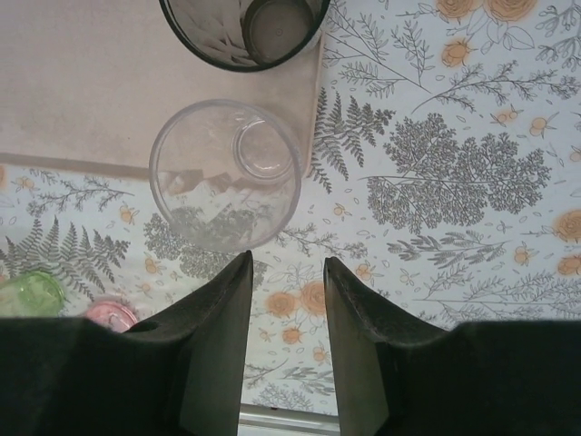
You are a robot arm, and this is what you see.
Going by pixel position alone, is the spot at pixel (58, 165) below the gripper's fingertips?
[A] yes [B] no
B

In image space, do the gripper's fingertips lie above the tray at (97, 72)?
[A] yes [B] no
B

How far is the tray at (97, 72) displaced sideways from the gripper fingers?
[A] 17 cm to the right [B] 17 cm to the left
B

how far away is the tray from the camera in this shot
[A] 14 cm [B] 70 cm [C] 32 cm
C

